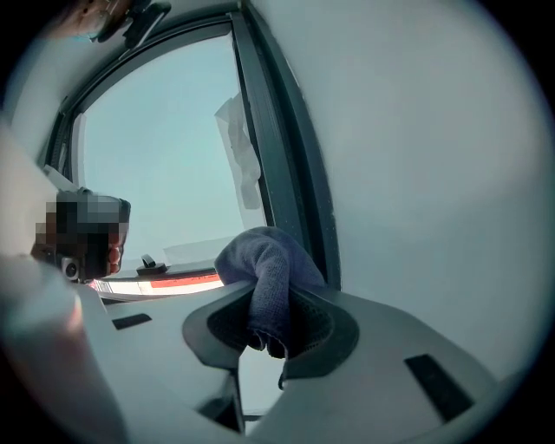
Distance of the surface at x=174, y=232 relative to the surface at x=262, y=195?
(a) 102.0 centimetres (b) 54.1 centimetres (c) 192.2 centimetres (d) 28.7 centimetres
(d) 28.7 centimetres
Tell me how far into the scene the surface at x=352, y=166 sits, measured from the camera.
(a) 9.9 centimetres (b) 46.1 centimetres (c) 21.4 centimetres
(a) 9.9 centimetres
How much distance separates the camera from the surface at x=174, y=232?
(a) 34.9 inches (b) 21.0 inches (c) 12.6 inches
(c) 12.6 inches
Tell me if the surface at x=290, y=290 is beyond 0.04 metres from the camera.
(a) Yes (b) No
(a) Yes
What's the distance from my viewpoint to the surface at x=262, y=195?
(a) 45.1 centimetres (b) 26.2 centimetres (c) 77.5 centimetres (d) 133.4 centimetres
(b) 26.2 centimetres
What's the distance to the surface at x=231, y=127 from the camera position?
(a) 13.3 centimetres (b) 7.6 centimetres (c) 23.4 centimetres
(c) 23.4 centimetres
